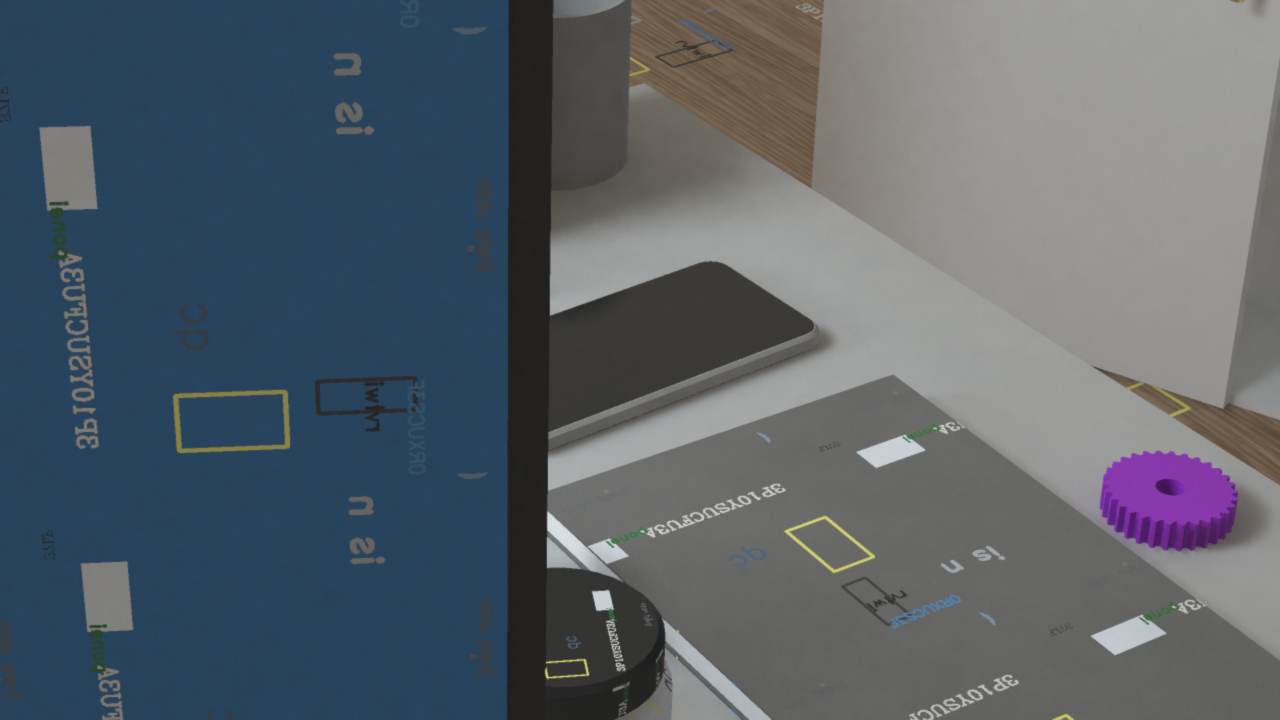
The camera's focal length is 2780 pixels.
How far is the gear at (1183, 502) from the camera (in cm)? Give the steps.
Real size ≈ 4.9 cm
Endpoints: (1102, 489), (1235, 511)
Apparent size = √((1235 - 1102)² + (511 - 489)²) = 135 px
Distance = focal length × real size / apparent size = 2780 × 4.9 / 135 = 100.9 cm
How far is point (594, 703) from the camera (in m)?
0.762
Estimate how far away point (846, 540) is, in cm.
99.7
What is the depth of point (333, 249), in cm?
58.1
